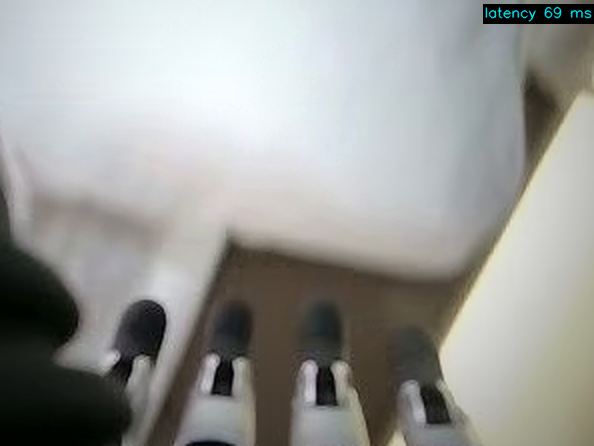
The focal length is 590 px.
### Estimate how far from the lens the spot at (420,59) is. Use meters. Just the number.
0.220

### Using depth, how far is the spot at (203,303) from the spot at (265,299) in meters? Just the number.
0.041

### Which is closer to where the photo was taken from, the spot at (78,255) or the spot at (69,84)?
spot at (69,84)

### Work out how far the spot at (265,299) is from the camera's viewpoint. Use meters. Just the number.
0.364

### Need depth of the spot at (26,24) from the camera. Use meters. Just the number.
0.248

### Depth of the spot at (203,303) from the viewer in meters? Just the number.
0.371

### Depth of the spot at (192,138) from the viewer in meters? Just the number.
0.233

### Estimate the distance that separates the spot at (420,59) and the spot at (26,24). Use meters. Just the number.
0.164

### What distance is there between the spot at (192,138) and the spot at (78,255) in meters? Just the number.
0.128

